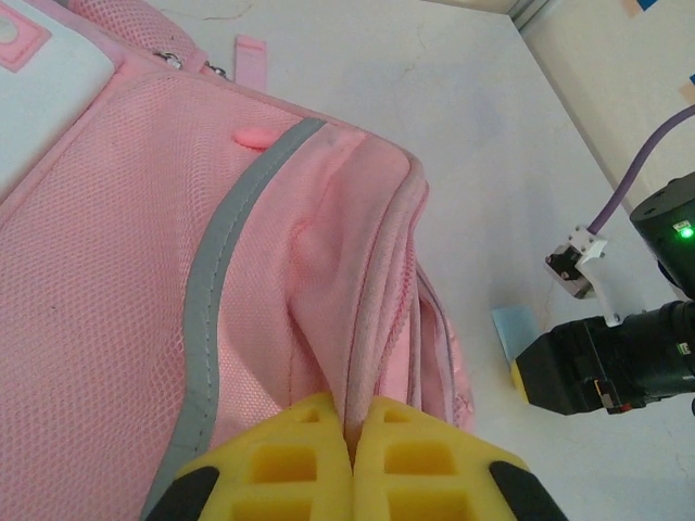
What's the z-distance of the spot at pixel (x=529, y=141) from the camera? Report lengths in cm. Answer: From where the picture was taken, the spot at pixel (x=529, y=141) is about 54.3 cm away.
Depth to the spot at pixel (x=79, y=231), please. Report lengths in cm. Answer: In camera coordinates, the spot at pixel (x=79, y=231) has a depth of 17.4 cm.
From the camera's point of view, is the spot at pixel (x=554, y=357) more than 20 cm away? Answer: yes
